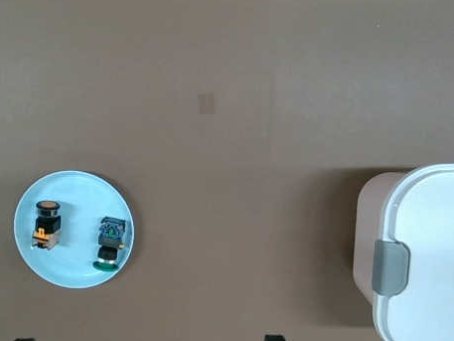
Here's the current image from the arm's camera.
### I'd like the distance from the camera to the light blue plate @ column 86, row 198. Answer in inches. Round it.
23 inches.

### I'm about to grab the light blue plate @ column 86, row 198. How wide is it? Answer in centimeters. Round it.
18 centimeters.

